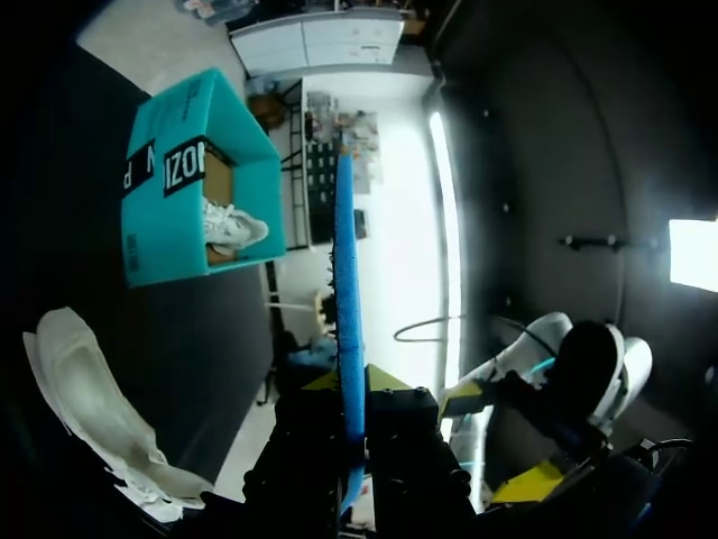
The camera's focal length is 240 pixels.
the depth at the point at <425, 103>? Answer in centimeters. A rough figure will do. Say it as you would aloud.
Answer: two hundred ninety-six centimetres
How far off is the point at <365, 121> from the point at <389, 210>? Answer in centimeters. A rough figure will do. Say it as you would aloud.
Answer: one hundred forty centimetres
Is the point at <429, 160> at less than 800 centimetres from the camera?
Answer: yes
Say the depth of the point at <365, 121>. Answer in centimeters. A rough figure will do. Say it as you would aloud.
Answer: two hundred ninety-one centimetres
